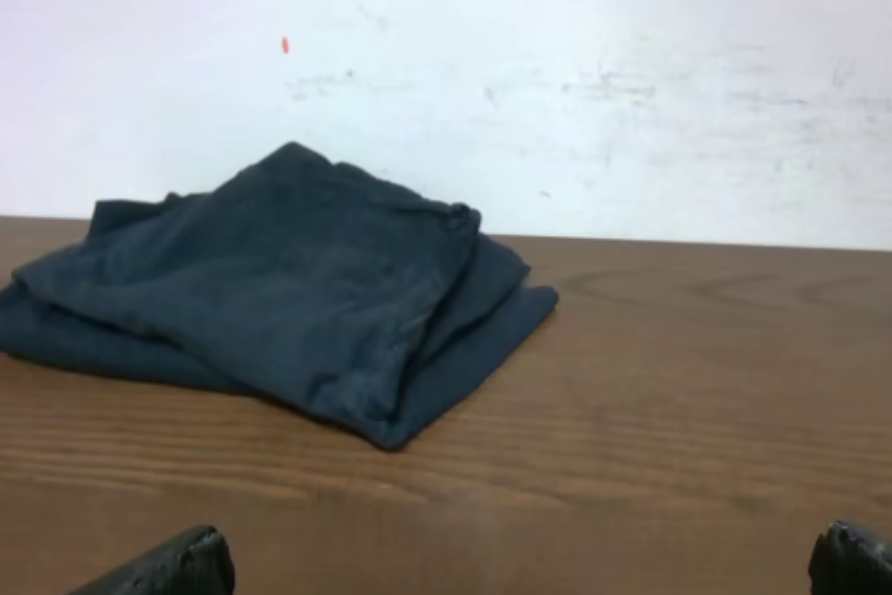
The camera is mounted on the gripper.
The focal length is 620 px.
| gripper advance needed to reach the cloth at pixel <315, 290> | 28.6 centimetres. |
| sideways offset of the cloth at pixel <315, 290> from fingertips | Left by 13.0 centimetres. |
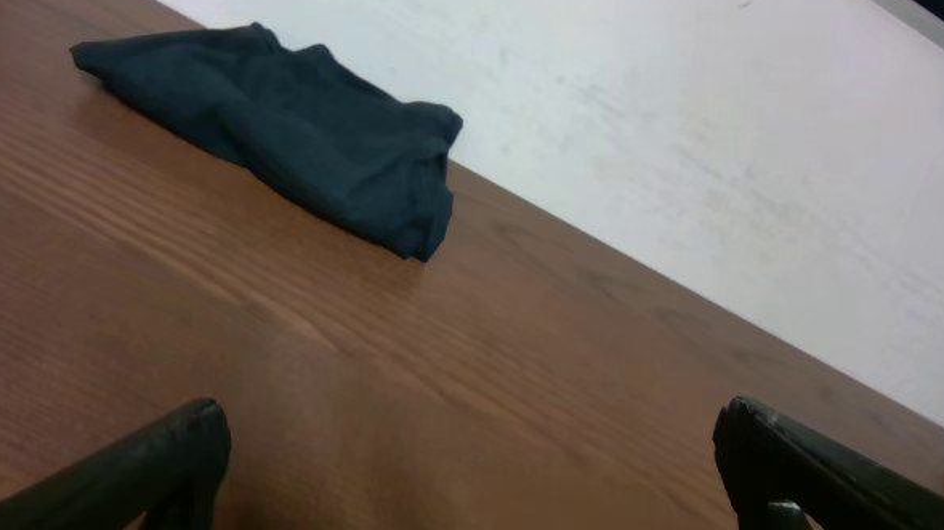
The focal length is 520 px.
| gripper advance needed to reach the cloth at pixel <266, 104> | 34.3 centimetres. |
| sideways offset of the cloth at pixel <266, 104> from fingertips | Left by 16.4 centimetres. |
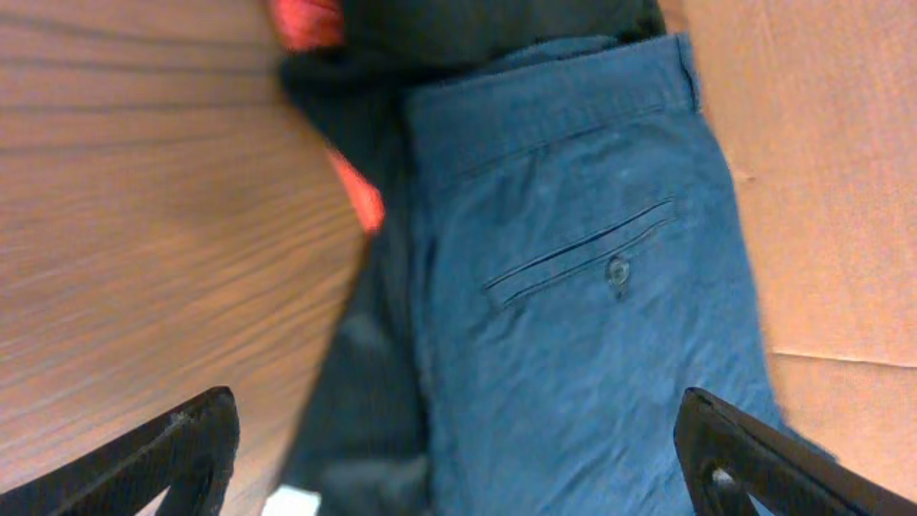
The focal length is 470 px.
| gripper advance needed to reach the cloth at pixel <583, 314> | 14.2 centimetres. |
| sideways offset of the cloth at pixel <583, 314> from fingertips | Right by 6.8 centimetres. |
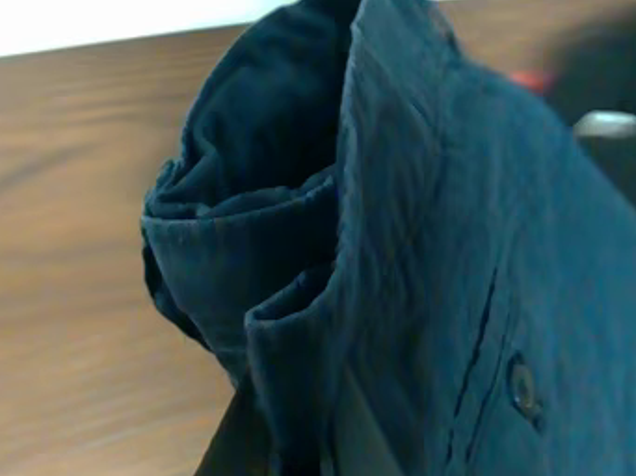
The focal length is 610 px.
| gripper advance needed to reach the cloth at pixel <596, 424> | 12.7 centimetres. |
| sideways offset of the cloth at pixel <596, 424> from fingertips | Right by 13.0 centimetres. |
